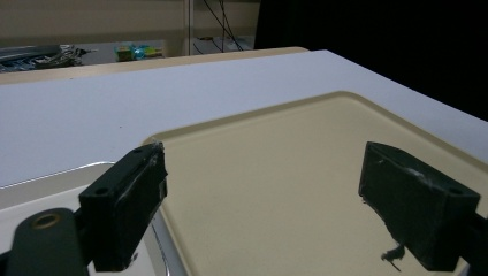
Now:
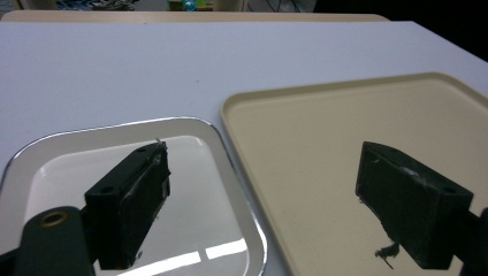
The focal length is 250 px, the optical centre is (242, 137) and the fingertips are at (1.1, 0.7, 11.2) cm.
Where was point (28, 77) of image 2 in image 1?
out of view
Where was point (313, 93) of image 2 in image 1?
[233, 123]
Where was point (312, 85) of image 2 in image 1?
[230, 116]
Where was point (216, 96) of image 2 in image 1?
[138, 138]
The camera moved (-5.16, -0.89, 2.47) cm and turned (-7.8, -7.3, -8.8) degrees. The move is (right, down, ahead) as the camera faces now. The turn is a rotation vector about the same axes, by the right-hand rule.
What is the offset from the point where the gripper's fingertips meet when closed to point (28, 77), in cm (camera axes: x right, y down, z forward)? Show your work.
Match in image 1: out of view, so can't triangulate
Estimated depth: about 24.5 cm
Right of the camera: about -21.3 cm
Down from the camera: about -5.9 cm
Offset = (right, down, depth) - fingertips = (-21.3, -5.9, 24.5) - (1.1, 0.7, 11.2) = (-22.4, -6.6, 13.3) cm
Would the fingertips close on that exact spot? no
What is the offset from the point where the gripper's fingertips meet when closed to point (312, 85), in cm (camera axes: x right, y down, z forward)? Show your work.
Match in image 1: (230, 116)
Lens distortion: small
Without the rotation = (230, 116) rotated by (7.8, 7.3, 8.8) degrees = (268, 82)
Shift in x = 268 - 312 = -44 px
Pixels from centre = 268 - 242 = 26 px
Depth = (focal length * move right - pixels from centre * move ahead) / shift = (250 * (-5.16) - 26 * 2.47) / (-44) = (-1290 - 64.22) / (-44) = -1354.22 / (-44) = 30.8 cm
Right of the camera = (x - centre x) * depth / focal length = (312 - 242) * 30.8 / 250 = 8.6 cm
Down from the camera = (y - centre y) * depth / focal length = (85 - 137) * 30.8 / 250 = -6.4 cm
Offset = (right, down, depth) - fingertips = (8.6, -6.4, 30.8) - (1.1, 0.7, 11.2) = (7.5, -7.1, 19.6) cm
Would the fingertips close on that exact spot? no
